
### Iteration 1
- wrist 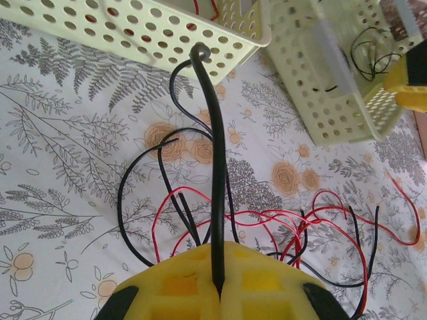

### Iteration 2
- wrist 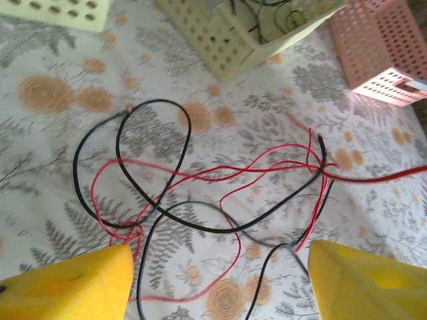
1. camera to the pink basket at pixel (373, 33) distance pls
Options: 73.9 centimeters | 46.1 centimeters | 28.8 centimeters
46.1 centimeters
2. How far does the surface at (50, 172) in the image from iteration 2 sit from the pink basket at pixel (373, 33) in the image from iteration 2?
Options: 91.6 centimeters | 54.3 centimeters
54.3 centimeters
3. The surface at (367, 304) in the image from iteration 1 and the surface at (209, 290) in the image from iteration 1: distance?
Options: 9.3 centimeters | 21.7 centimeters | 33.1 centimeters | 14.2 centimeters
33.1 centimeters
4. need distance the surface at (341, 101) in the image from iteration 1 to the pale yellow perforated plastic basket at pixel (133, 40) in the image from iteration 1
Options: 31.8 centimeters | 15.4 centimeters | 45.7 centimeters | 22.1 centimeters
22.1 centimeters
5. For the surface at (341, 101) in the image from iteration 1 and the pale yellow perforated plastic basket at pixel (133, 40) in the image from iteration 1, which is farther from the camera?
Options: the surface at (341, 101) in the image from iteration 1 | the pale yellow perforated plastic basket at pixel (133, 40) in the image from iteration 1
the surface at (341, 101) in the image from iteration 1
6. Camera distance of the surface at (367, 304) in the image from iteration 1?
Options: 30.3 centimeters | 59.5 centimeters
30.3 centimeters
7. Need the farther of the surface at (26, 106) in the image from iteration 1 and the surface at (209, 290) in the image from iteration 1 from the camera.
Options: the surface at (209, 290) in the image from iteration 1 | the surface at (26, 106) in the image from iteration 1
the surface at (26, 106) in the image from iteration 1
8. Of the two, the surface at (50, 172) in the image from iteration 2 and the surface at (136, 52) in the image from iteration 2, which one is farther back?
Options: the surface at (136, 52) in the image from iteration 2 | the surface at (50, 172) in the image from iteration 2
the surface at (136, 52) in the image from iteration 2
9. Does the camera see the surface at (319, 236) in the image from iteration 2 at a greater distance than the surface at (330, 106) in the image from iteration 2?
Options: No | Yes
No
